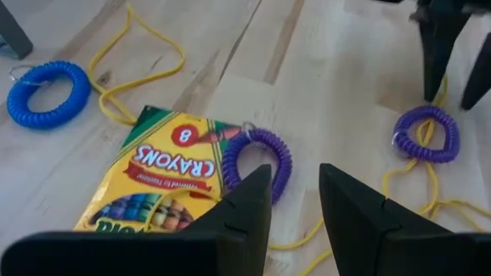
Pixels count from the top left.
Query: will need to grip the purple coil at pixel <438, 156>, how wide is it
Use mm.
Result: 51 mm
